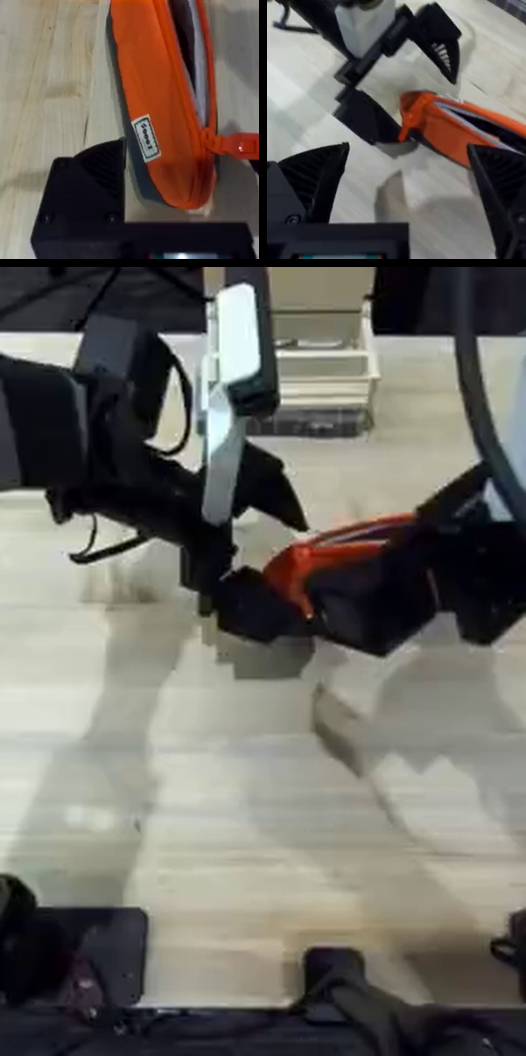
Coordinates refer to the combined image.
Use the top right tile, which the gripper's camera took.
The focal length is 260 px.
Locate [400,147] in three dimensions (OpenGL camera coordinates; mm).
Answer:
(6, -28, -408)

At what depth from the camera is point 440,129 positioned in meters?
0.342

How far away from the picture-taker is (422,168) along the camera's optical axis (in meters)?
0.396

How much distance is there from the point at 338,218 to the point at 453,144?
0.204 meters

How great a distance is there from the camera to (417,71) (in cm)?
43.2

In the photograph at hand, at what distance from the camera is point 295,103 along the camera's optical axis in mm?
448

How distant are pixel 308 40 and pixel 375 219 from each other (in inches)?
12.89

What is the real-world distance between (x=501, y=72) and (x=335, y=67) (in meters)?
0.274

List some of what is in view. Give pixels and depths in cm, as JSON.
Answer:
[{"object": "bag", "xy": [481, 133], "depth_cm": 30.6}]

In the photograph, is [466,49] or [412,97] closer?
[412,97]

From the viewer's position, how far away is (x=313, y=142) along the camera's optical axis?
1.405 ft

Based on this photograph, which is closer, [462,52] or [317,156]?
[317,156]

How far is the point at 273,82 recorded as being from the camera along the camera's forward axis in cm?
46.2

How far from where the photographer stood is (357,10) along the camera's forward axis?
0.186 metres

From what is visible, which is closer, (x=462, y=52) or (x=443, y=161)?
(x=443, y=161)

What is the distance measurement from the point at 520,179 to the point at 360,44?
17.3 cm

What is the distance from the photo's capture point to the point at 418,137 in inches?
15.64

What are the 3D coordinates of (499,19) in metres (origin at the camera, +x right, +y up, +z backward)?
(0.174, 0.185, -0.434)
